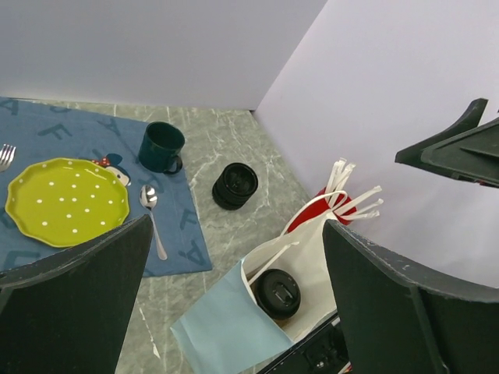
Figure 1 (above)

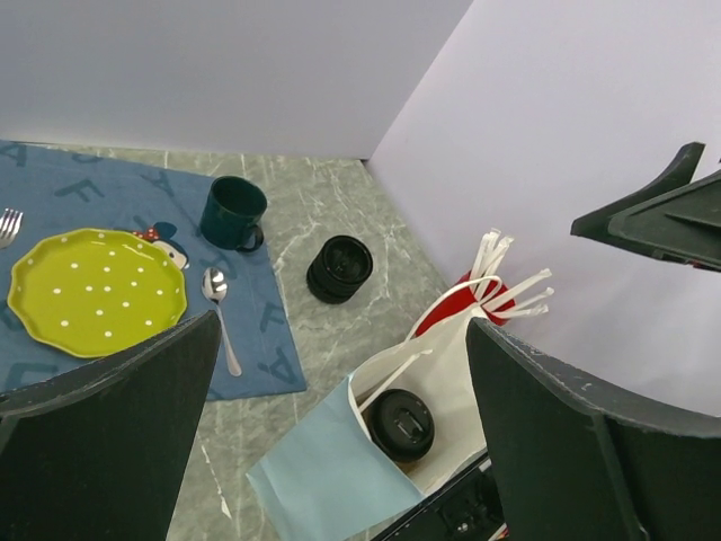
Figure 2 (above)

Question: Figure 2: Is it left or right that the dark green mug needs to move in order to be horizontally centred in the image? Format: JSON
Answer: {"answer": "right"}

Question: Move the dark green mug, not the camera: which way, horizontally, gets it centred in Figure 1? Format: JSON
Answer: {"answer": "right"}

